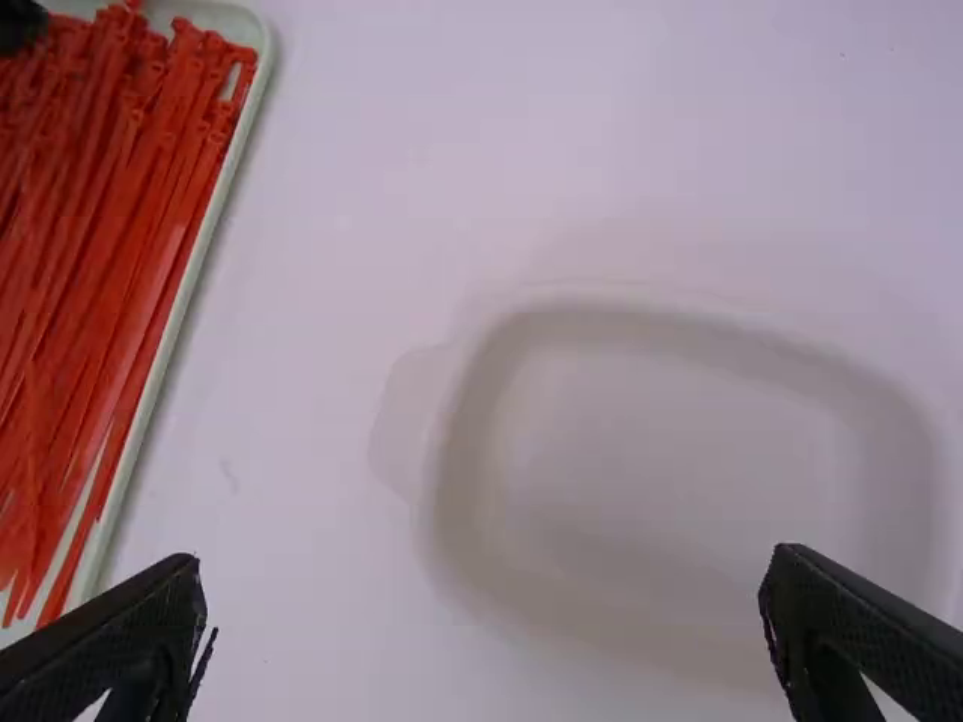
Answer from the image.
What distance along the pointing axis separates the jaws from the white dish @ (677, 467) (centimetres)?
14.2
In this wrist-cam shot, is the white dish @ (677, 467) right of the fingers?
Yes
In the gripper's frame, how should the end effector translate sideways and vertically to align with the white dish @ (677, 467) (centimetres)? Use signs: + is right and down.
(8.3, 7.8)
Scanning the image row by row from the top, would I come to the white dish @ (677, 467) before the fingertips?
Yes
